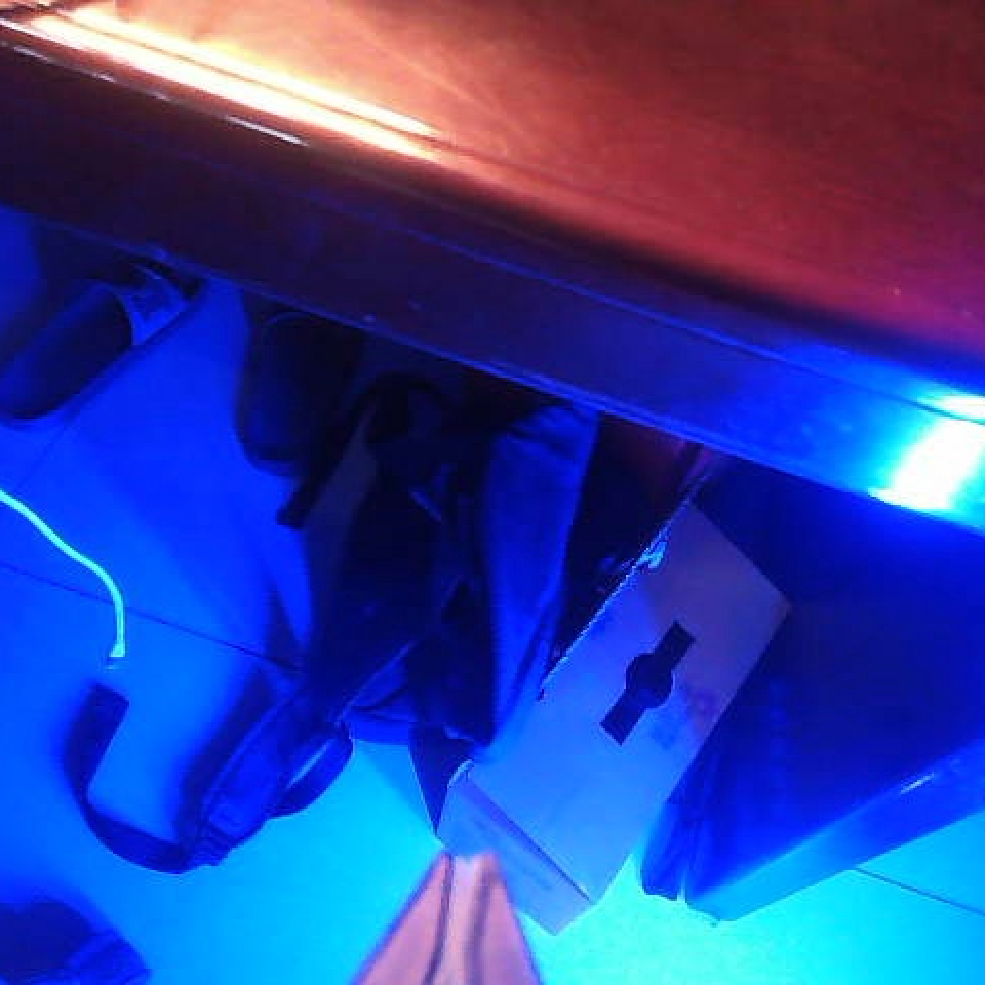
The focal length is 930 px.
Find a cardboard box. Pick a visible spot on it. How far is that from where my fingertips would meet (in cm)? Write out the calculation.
Where the fingertips would meet: at (466, 868), depth ≈ 9.5 cm
Cardboard box: at (565, 805), depth ≈ 72.9 cm
Forward = object depth - fingertip depth = 72.9 - 9.5 = 63.4 cm
Right of the fingertips ≈ 1.6 cm
Down from the fingertips ≈ 20.5 cm
Distance = sqrt(forward^2 + right^2 + down^2) = sqrt(63.4^2 + 1.6^2 + 20.5^2) = 66.7 cm
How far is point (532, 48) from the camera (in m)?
0.253
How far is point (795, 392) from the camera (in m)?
0.240
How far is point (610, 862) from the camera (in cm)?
71.8
